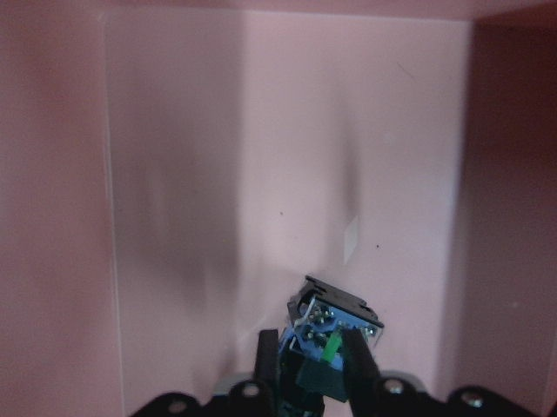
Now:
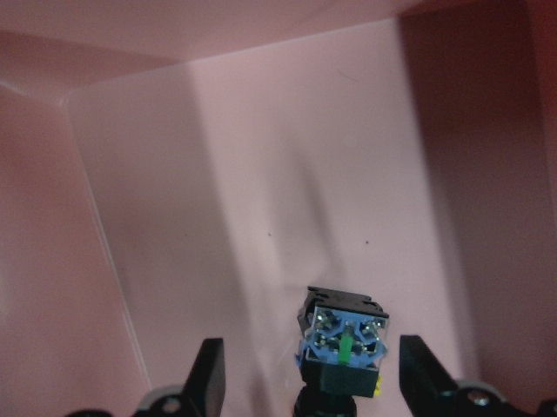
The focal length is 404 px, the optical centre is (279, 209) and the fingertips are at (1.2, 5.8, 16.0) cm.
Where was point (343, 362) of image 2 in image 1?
[325, 361]
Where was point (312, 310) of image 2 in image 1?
[307, 301]
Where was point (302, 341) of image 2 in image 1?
[288, 329]
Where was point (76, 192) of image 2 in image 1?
[92, 116]
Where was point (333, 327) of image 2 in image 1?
[325, 323]
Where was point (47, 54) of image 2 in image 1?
out of view
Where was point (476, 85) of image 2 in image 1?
[531, 115]
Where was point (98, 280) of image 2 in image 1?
[94, 216]
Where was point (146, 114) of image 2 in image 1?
[188, 52]
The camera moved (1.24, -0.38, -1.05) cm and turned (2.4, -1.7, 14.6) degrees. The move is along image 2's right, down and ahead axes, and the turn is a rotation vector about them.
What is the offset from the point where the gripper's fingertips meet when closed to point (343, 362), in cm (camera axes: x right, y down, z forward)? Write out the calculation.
Match in image 1: (325, 361)
Lens distortion: small
With the camera's turn undone = (325, 361) rotated by (-2.4, 1.7, -14.6) degrees = (378, 363)
Parallax in x = 378 - 343 = 35 px
Pixels from centre = 378 - 279 = 99 px
Depth = (focal length · move right - pixels from centre · move ahead) / parallax = (404 · 1.24 - 99 · (-1.05)) / 35 = (500.96 - (-103.95)) / 35 = 604.91 / 35 = 17.3 cm
Right of the camera = (x - centre x) · depth / focal length = (343 - 279) · 17.3 / 404 = 2.7 cm
Down from the camera = (y - centre y) · depth / focal length = (362 - 209) · 17.3 / 404 = 6.6 cm
Offset = (right, down, depth) - fingertips = (2.7, 6.6, 17.3) - (1.2, 5.8, 16.0) = (1.5, 0.8, 1.3) cm
Between the fingers? maybe
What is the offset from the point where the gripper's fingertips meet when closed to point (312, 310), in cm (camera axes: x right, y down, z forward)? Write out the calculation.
Match in image 1: (307, 301)
Lens distortion: small
With the camera's turn undone = (307, 301) rotated by (-2.4, 1.7, -14.6) degrees = (344, 307)
Parallax in x = 344 - 312 = 32 px
Pixels from centre = 344 - 279 = 65 px
Depth = (focal length · move right - pixels from centre · move ahead) / parallax = (404 · 1.24 - 65 · (-1.05)) / 32 = (500.96 - (-68.25)) / 32 = 569.21 / 32 = 17.8 cm
Right of the camera = (x - centre x) · depth / focal length = (312 - 279) · 17.8 / 404 = 1.5 cm
Down from the camera = (y - centre y) · depth / focal length = (310 - 209) · 17.8 / 404 = 4.5 cm
Offset = (right, down, depth) - fingertips = (1.5, 4.5, 17.8) - (1.2, 5.8, 16.0) = (0.3, -1.3, 1.8) cm
Between the fingers? no
